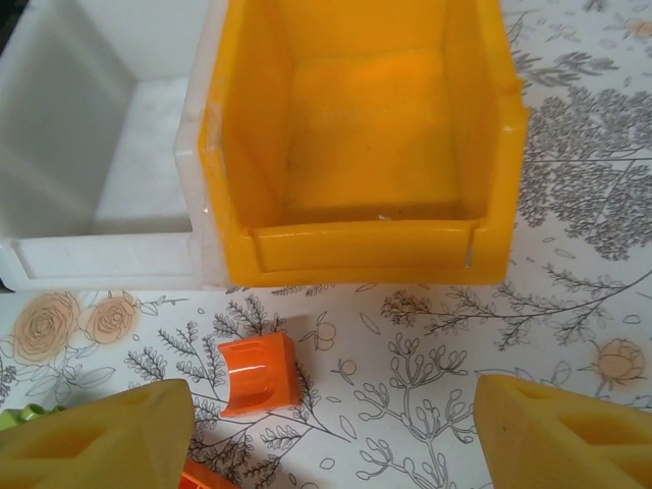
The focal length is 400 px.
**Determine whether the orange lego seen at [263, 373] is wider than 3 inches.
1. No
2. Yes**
1.

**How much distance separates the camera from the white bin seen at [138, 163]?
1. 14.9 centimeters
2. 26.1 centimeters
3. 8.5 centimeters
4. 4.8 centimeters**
2.

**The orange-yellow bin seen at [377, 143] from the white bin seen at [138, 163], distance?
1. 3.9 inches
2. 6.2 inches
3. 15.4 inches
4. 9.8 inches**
2.

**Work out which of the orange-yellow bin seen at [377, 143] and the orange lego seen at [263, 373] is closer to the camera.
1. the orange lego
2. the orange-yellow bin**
1.

